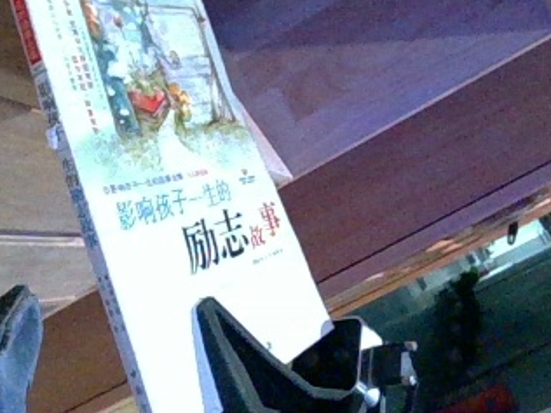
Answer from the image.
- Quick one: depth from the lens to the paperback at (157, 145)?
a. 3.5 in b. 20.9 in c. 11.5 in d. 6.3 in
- c.
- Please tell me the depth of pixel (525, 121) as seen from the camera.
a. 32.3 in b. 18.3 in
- a.
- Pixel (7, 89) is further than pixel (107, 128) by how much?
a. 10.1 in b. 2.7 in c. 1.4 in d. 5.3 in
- b.
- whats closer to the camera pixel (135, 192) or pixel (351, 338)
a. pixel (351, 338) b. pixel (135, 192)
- b.
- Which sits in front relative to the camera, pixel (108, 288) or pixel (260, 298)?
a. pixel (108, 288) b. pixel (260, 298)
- a.
